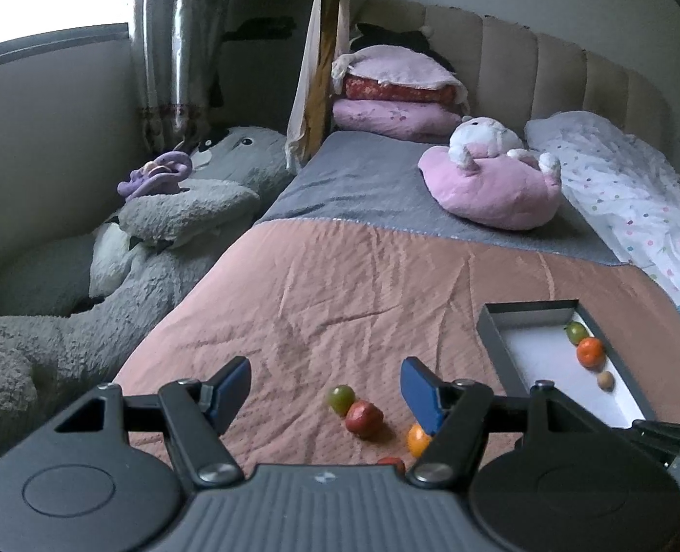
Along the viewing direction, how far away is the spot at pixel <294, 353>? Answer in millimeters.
The spot at pixel <294, 353> sits about 412mm away.
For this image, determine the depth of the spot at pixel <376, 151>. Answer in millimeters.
It's about 1114mm away.
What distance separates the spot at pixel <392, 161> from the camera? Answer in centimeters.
The camera is 104.3cm from the spot at pixel <392, 161>.
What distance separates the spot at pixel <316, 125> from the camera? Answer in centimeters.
The spot at pixel <316, 125> sits about 132.2cm away.
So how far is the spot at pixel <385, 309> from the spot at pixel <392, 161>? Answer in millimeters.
Close to 680mm.
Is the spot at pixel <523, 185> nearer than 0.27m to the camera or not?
no
